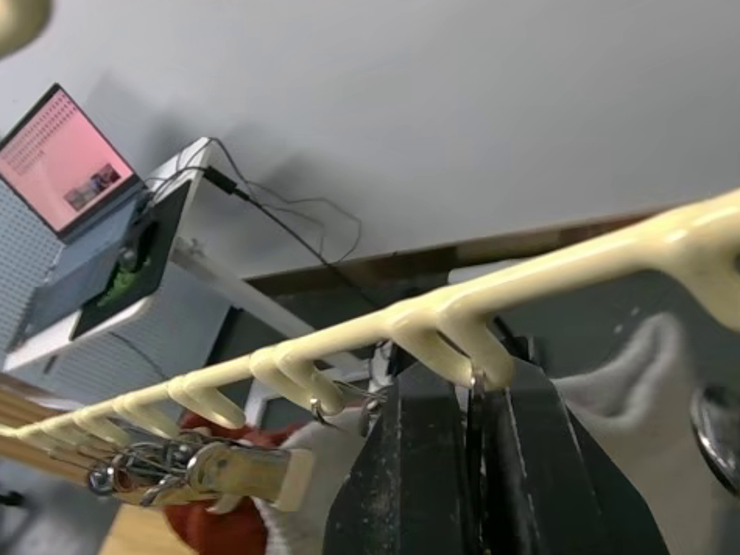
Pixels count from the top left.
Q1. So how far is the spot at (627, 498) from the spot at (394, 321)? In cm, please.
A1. 4.0 cm

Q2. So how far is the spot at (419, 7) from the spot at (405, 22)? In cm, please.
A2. 3.5 cm

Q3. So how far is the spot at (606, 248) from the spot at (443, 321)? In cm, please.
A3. 2.4 cm

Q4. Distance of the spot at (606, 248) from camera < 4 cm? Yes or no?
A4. no

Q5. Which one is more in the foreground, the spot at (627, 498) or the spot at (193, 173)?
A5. the spot at (627, 498)

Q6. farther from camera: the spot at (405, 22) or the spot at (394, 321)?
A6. the spot at (405, 22)

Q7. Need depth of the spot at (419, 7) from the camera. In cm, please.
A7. 83.9 cm

